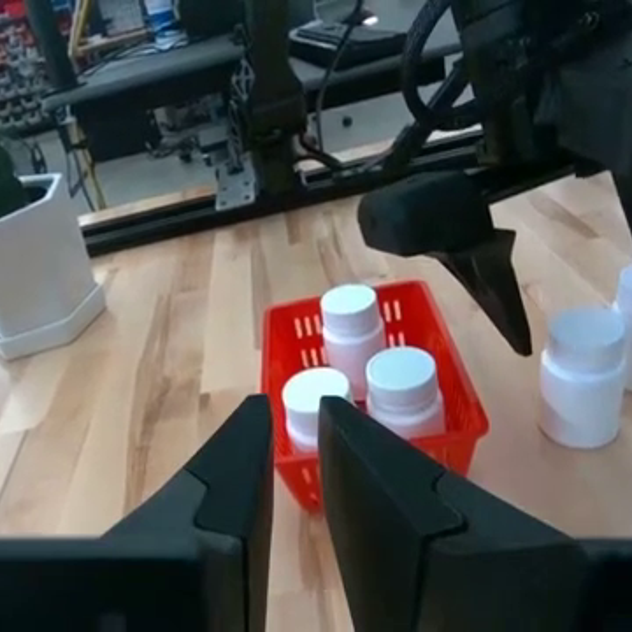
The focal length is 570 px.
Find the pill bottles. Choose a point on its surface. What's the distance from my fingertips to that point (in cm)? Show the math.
Where the fingertips would meet: at (296, 419), depth: about 11.0 cm
Pill bottles: at (585, 374), depth: about 29.1 cm
Ahead = object depth - fingertip depth = 29.1 - 11.0 = 18.1 cm
Right of the fingertips: about 16.6 cm
Down from the fingertips: about 0.9 cm
Straight-line distance = sqrt(ahead^2 + right^2 + down^2) = sqrt(18.1^2 + 16.6^2 + 0.9^2) = 24.6 cm
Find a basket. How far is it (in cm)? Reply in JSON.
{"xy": [453, 380], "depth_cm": 30.9}
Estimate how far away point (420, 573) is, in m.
0.060
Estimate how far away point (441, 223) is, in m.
0.245
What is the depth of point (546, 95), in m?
0.236
